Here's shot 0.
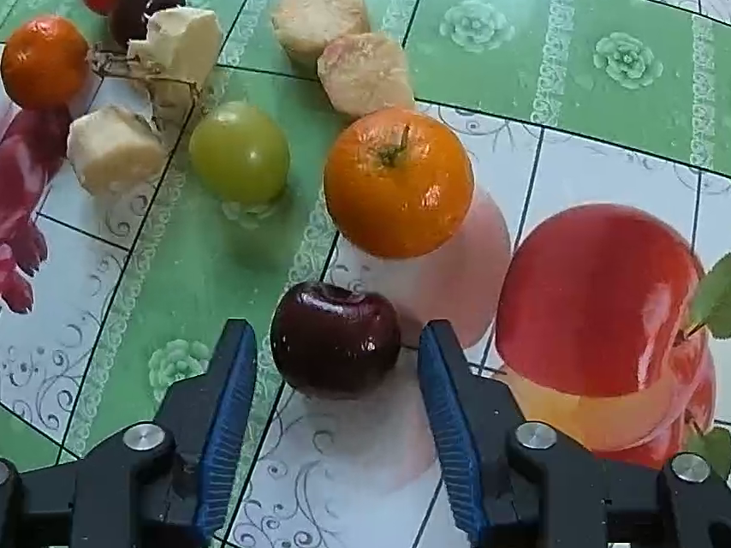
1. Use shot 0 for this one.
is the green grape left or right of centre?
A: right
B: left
B: left
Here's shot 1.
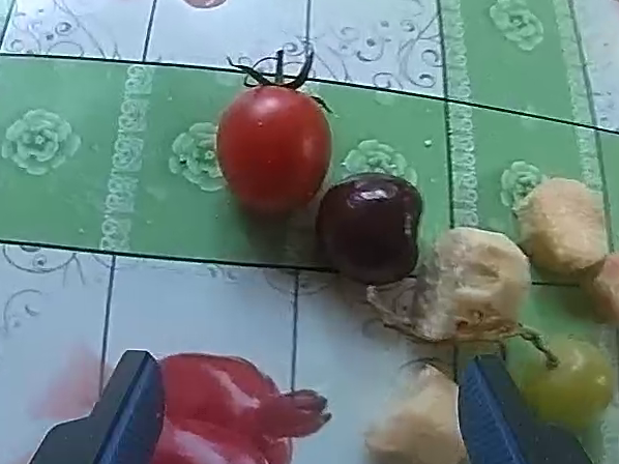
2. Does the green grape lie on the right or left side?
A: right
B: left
A: right
